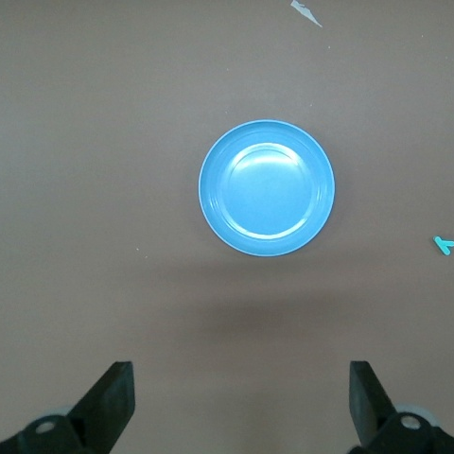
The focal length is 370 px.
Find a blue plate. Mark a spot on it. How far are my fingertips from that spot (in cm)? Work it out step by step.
Where the fingertips would meet: at (242, 369), depth: about 16.4 cm
Blue plate: at (266, 174), depth: about 54.6 cm
Forward = object depth - fingertip depth = 54.6 - 16.4 = 38.2 cm
Right of the fingertips: about 1.1 cm
Down from the fingertips: about -14.6 cm
Straight-line distance = sqrt(forward^2 + right^2 + down^2) = sqrt(38.2^2 + 1.1^2 + (-14.6)^2) = 40.9 cm
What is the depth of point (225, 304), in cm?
58.1
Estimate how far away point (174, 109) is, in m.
0.540
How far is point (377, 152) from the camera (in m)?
0.547
